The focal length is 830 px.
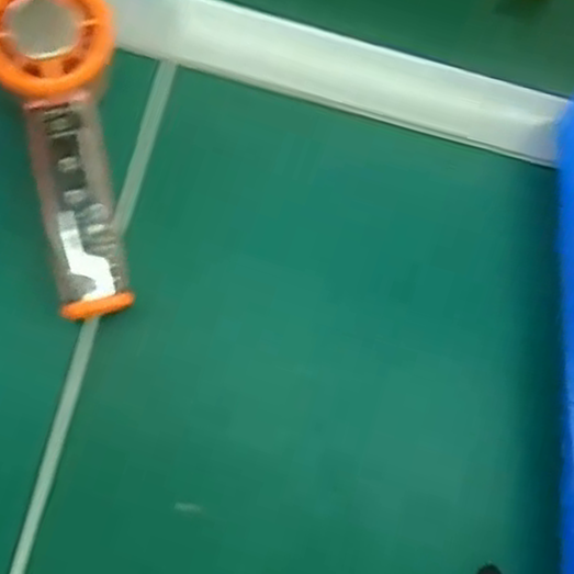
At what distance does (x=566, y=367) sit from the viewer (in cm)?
40.0

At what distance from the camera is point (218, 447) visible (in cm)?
41.4

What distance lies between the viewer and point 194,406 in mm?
415

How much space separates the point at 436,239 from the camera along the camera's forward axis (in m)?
0.42

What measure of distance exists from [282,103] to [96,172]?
11.5cm

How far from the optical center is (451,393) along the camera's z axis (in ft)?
1.35

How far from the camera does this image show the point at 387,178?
42.3 cm

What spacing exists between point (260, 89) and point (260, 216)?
67 millimetres

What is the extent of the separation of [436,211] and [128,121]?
162 mm

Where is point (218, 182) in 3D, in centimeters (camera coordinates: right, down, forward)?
(-3.5, -5.4, 42.1)

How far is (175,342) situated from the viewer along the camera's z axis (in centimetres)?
41.6

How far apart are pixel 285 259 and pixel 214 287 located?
3.9 cm

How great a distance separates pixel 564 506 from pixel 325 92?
228 mm

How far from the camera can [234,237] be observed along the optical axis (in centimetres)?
42.0

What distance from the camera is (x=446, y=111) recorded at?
42.2cm

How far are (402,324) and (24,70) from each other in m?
0.21

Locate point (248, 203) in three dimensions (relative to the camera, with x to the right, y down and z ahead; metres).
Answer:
(-0.020, -0.043, 0.423)

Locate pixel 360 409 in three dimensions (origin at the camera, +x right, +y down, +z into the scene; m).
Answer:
(0.035, 0.059, 0.410)
